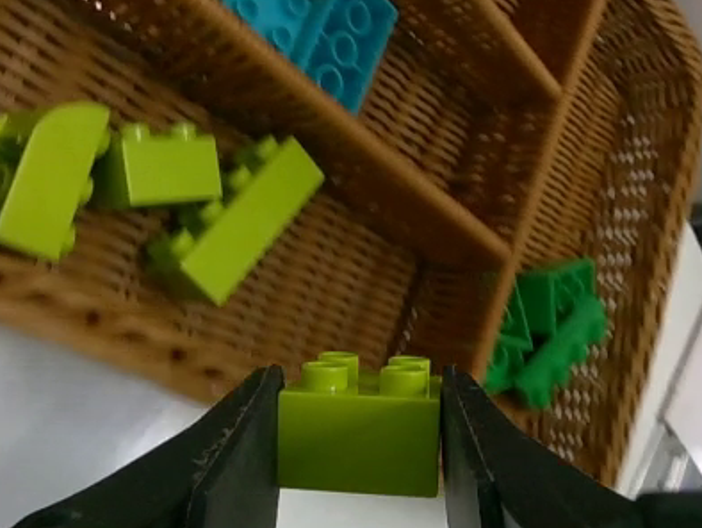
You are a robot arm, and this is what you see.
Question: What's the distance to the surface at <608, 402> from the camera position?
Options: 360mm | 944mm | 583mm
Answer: 360mm

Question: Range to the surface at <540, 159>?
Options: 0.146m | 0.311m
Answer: 0.311m

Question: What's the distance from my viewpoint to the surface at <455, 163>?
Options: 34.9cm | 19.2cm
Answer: 34.9cm

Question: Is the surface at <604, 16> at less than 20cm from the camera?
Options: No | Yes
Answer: No

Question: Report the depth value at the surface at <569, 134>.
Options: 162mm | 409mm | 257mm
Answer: 409mm

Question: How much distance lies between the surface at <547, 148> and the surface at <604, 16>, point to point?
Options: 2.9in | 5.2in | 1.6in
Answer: 5.2in

